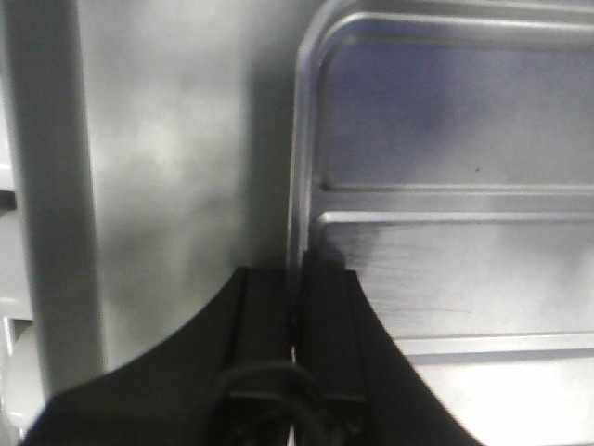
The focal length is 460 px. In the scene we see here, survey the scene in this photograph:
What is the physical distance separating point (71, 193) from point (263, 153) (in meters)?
0.05

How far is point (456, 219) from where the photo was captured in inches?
5.23

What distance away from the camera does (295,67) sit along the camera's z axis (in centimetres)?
11.7

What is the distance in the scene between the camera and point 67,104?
4.52 inches

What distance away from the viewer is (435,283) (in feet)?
0.45

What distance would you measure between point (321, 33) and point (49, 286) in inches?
3.65

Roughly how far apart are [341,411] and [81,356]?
9.2cm

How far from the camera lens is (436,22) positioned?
0.383ft

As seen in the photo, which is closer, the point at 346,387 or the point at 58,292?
the point at 346,387

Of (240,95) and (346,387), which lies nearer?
(346,387)

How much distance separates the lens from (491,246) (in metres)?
0.14

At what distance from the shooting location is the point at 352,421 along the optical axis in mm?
69

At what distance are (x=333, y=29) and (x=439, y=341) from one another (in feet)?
0.32

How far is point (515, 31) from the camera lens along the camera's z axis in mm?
119

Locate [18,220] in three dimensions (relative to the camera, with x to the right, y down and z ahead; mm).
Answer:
(-65, 4, 112)

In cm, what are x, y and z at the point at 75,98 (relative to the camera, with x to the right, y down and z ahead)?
(-5.3, -2.7, 11.7)

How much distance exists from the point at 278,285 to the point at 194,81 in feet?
0.19

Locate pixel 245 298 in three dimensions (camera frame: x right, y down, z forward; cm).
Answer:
(-0.9, 2.1, 10.0)

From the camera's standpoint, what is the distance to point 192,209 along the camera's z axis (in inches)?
5.13

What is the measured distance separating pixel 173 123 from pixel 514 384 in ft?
0.44

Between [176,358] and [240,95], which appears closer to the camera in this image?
[176,358]
